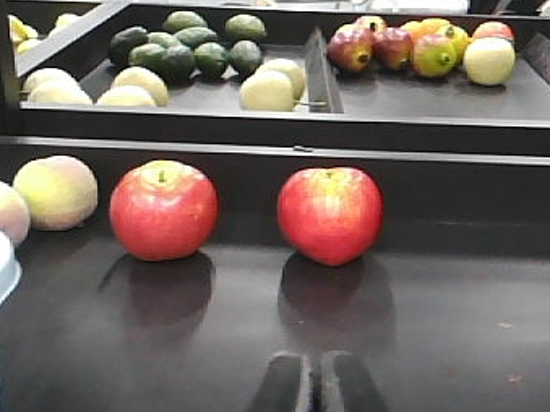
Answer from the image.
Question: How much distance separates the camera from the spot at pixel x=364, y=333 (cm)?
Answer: approx. 64.9 centimetres

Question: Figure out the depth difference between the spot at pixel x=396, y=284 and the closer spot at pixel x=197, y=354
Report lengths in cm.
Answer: approx. 10.5 centimetres

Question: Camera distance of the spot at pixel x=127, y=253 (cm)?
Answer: approx. 78.0 centimetres

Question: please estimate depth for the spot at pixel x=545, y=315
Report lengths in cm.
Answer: approx. 67.6 centimetres

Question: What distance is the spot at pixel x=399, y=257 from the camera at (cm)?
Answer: approx. 77.9 centimetres

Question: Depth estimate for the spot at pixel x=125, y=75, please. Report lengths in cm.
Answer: approx. 111.3 centimetres

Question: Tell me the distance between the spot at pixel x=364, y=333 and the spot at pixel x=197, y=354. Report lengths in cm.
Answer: approx. 13.6 centimetres

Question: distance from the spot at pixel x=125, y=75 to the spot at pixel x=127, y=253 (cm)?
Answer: approx. 40.7 centimetres

